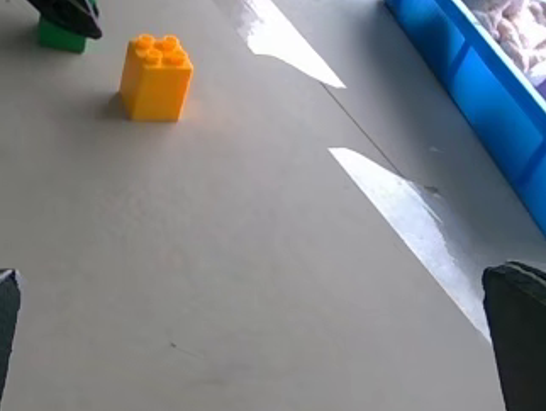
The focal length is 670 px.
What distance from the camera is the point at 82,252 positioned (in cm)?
29.2

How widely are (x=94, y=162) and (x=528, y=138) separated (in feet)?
0.88

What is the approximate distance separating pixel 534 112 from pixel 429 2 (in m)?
0.16

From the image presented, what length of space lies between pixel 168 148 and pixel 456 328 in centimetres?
17.5

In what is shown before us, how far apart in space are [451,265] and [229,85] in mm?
175

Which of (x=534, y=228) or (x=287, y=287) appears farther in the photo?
(x=534, y=228)

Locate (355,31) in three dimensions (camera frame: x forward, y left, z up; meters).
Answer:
(0.547, -0.065, 0.140)

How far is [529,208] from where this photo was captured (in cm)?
43.0

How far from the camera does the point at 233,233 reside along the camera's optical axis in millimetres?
332

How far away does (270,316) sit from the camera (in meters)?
0.30

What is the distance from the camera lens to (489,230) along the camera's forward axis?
0.40 metres

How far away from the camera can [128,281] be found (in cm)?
28.9

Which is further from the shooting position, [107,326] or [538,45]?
[538,45]

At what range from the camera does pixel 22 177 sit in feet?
1.03

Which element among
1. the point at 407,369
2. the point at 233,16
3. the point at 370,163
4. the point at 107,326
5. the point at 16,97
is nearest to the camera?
the point at 107,326

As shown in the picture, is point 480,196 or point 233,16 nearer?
point 480,196

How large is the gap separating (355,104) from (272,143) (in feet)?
0.30

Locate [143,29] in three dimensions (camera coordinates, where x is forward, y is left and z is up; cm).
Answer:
(44.6, 8.8, 11.9)

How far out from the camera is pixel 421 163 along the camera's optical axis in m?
0.43

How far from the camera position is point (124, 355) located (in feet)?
0.86

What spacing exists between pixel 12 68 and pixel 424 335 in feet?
0.87

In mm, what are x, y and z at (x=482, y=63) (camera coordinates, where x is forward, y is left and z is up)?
(475, -143, 97)

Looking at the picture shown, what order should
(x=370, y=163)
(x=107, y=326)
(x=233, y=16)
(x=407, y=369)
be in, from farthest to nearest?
(x=233, y=16) > (x=370, y=163) > (x=407, y=369) > (x=107, y=326)
